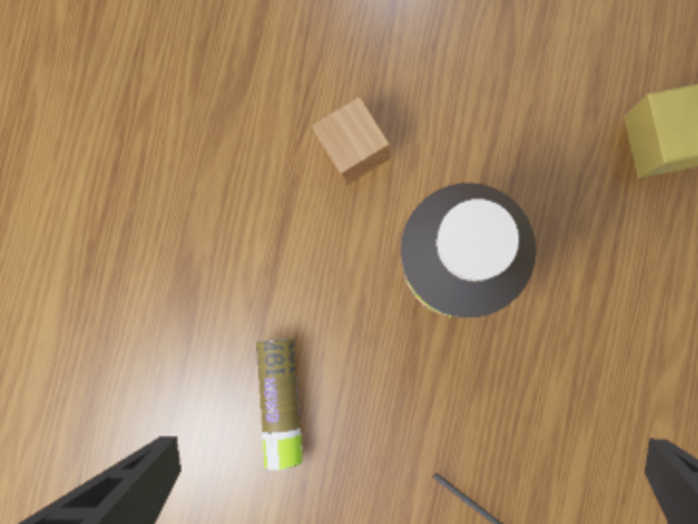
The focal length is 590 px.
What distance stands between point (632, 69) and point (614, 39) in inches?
0.85

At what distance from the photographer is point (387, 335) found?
343 mm

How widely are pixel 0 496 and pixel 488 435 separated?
281 millimetres

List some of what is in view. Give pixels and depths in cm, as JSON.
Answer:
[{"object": "battery", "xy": [280, 404], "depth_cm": 32.6}, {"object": "bottle", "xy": [467, 251], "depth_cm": 21.6}, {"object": "cube", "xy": [677, 129], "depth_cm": 29.6}, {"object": "block", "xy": [352, 140], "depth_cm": 32.3}]

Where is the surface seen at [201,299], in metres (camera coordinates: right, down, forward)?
(-0.085, 0.022, 0.357)

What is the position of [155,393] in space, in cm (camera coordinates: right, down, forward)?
(-11.0, 7.6, 35.5)

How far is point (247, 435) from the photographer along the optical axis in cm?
34.7

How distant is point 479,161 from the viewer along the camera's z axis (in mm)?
346

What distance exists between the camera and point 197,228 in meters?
0.360

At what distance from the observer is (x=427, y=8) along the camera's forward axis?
0.357 meters

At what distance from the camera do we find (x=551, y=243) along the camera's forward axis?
33.7 centimetres

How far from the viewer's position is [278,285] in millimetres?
352

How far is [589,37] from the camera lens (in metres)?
0.344
